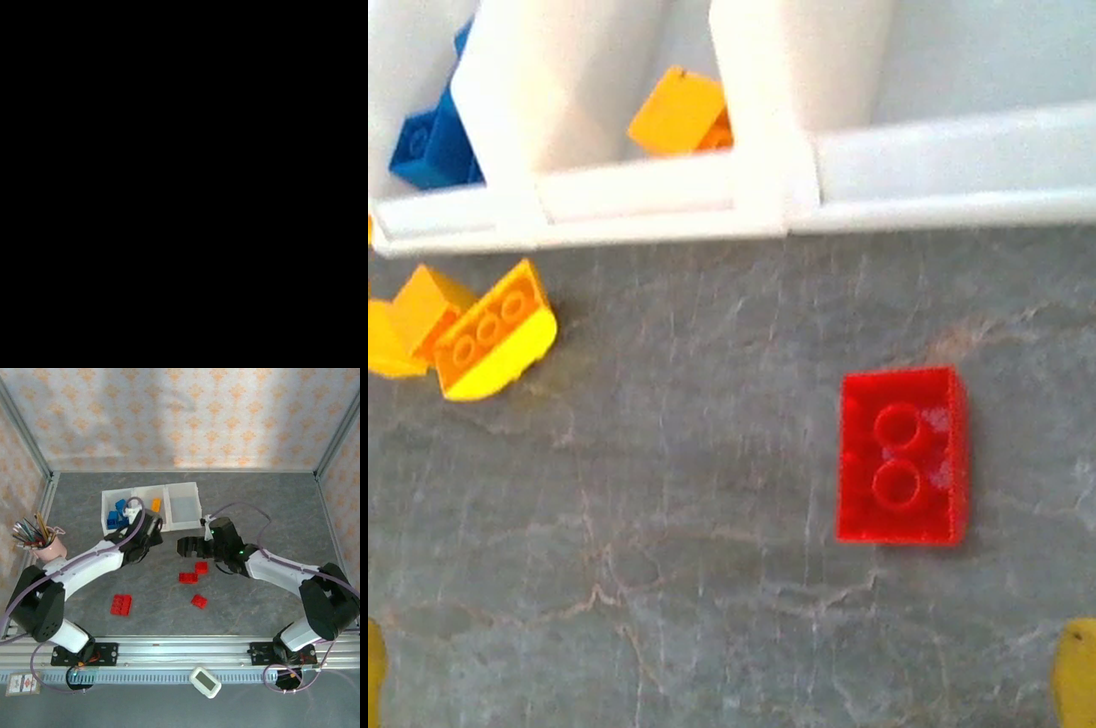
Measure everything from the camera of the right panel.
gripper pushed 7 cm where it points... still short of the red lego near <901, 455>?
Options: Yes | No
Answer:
Yes
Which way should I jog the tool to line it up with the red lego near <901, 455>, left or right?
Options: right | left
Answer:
right
